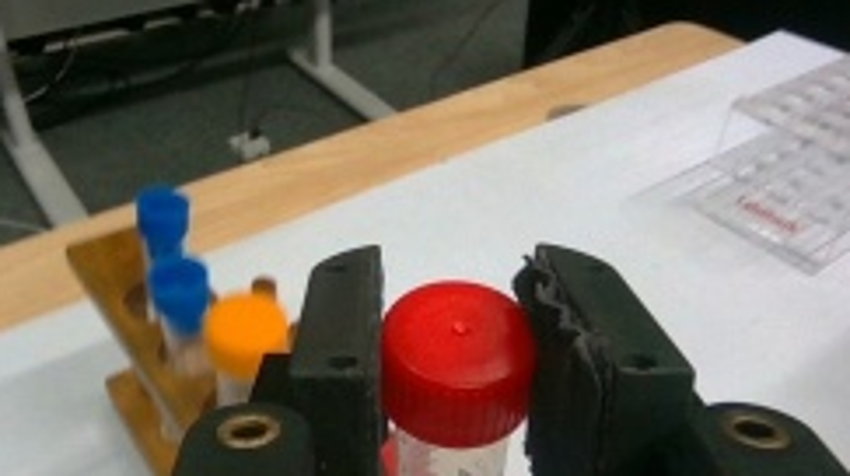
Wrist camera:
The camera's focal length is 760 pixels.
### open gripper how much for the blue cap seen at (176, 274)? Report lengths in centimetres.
1.5 centimetres

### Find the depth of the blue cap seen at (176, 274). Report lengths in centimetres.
21.2 centimetres

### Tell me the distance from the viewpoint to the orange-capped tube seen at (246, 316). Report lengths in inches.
7.6 inches

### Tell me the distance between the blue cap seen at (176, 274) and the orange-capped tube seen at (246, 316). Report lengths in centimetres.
3.3 centimetres

